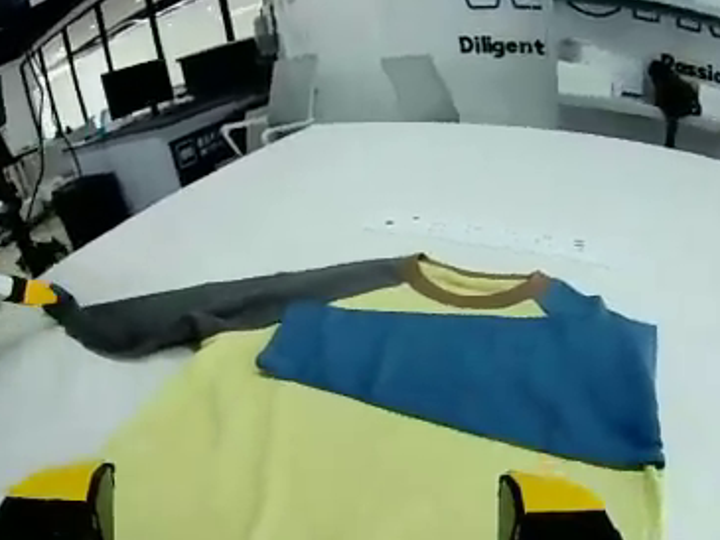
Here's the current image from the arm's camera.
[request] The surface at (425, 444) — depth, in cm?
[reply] 23.5 centimetres
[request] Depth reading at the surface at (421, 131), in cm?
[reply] 94.3 centimetres
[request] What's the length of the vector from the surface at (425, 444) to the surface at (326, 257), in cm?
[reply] 26.2 centimetres
